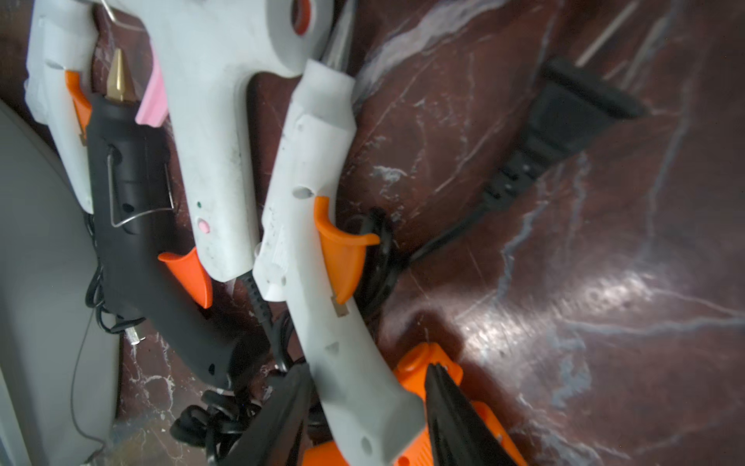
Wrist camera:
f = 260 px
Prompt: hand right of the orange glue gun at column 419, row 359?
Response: nope

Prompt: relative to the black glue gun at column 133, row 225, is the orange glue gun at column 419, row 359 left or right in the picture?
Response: right

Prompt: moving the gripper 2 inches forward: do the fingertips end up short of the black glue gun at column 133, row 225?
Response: yep

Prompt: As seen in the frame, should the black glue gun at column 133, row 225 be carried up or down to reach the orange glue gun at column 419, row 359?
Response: down

